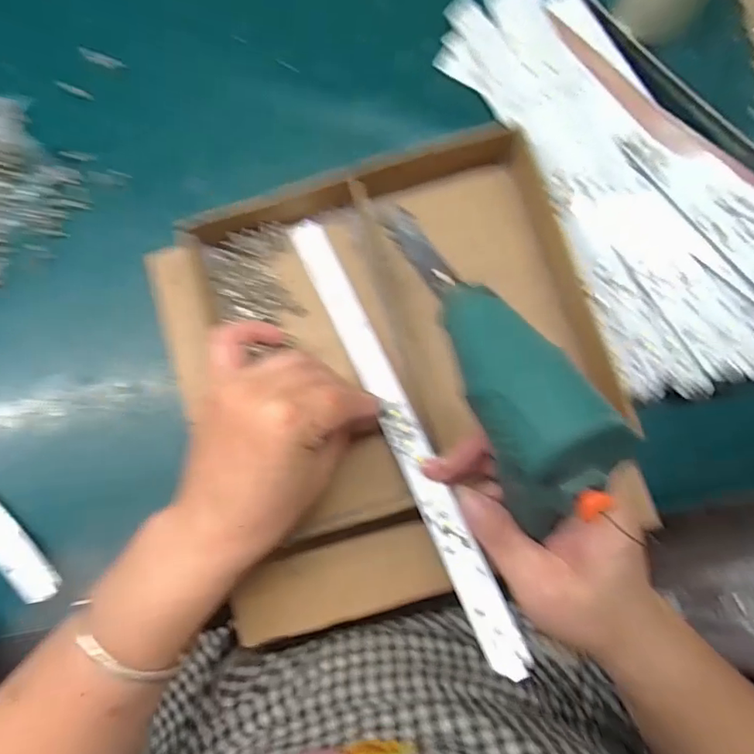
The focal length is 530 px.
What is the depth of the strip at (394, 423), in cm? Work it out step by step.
Edges: (304, 222), (519, 681)
Real span: about 28.9 cm
Apparent span = sqrt((519 - 304)^2 + (681 - 222)^2) = 507 px
Depth = focal length * real span / apparent span = 530 * 28.9 / 507 = 30.2 cm
